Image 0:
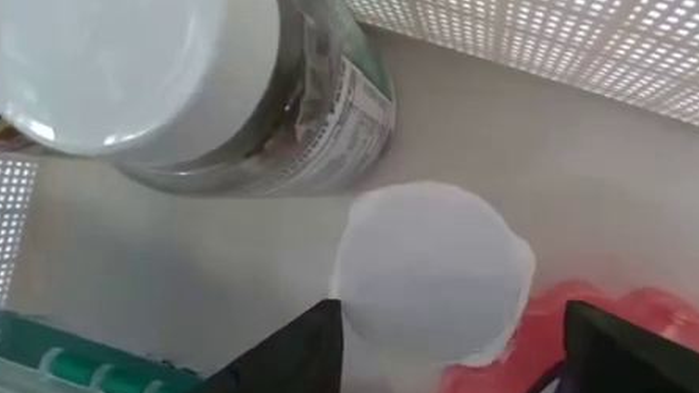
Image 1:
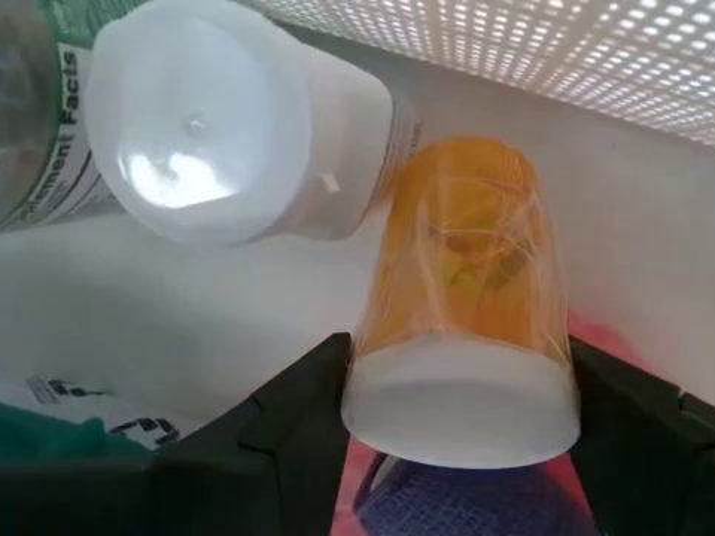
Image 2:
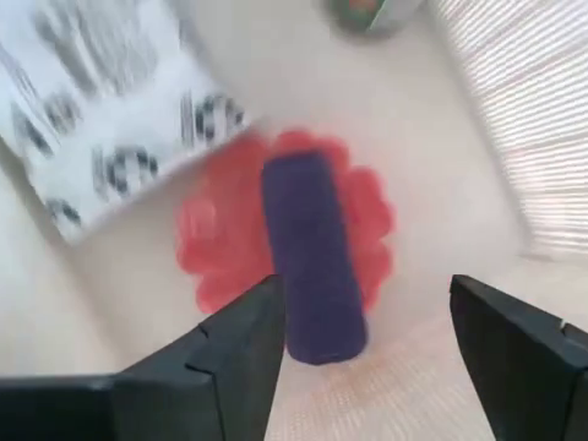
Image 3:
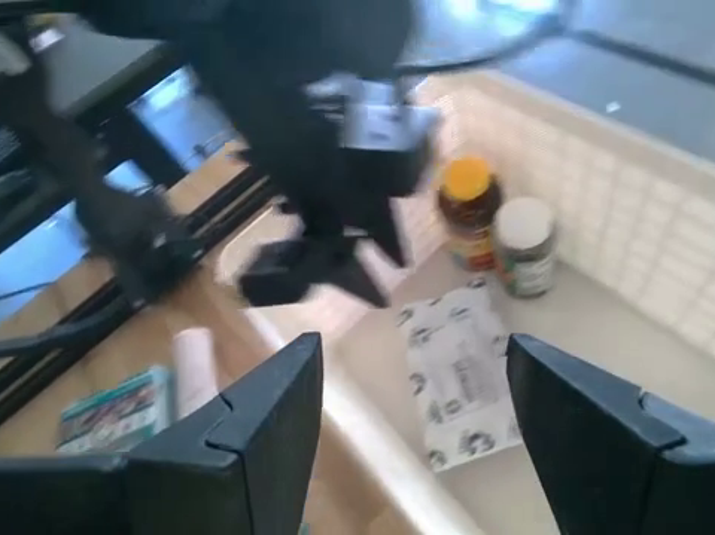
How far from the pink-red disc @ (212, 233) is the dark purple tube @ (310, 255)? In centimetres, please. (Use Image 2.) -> 6.0cm
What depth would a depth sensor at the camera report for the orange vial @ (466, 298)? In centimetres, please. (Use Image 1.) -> 8.1cm
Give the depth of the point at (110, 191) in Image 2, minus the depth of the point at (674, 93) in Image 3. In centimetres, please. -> -147.9cm
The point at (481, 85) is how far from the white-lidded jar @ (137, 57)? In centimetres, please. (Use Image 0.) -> 12.0cm
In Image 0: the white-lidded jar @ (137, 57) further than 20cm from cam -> nope
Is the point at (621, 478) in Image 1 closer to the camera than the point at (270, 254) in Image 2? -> yep
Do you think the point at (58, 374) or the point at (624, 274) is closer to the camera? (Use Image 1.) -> the point at (624, 274)
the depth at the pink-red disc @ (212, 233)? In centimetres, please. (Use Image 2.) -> 23.4cm
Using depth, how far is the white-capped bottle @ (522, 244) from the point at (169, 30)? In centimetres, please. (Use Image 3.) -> 34.3cm
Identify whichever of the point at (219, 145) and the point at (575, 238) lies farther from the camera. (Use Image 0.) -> the point at (575, 238)
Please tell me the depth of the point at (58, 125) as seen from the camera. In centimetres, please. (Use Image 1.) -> 9.4cm
